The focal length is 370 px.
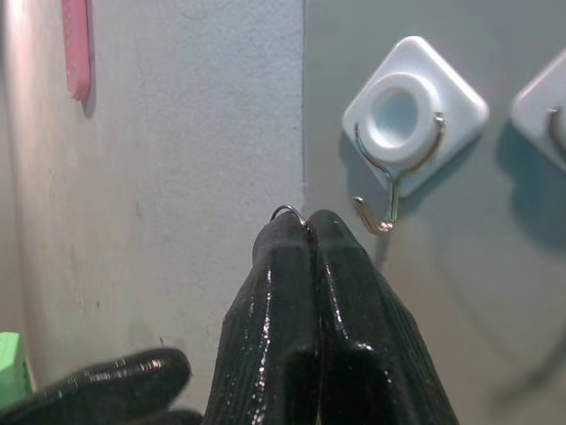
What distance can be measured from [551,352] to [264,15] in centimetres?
17.8

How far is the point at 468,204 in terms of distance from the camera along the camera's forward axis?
10.5cm

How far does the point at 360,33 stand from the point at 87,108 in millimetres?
462

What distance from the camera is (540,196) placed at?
9.1cm

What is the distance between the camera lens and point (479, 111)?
9.9cm

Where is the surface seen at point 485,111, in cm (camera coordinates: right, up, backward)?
(5.5, 2.7, -9.8)

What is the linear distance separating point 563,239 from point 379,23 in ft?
0.281

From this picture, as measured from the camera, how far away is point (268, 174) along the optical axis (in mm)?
187

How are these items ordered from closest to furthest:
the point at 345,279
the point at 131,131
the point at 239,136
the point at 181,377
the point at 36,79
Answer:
the point at 345,279
the point at 181,377
the point at 239,136
the point at 131,131
the point at 36,79

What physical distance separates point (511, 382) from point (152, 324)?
33.0cm

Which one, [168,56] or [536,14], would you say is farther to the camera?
[168,56]

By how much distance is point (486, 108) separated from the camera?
98mm

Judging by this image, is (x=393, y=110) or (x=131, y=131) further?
(x=131, y=131)

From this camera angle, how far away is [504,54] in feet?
0.304

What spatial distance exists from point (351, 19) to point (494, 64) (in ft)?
0.190

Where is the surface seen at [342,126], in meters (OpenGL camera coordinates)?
(0.023, 0.033, -0.140)

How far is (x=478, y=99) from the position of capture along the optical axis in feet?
0.326

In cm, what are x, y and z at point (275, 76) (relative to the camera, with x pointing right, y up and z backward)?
(-0.4, 6.6, -17.7)

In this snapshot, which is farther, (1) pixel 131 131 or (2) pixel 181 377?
(1) pixel 131 131

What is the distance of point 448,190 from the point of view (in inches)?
4.30

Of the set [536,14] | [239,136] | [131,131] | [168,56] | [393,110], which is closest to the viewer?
[536,14]

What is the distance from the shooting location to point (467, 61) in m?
0.100

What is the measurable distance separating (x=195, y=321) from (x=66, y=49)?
1.374 feet
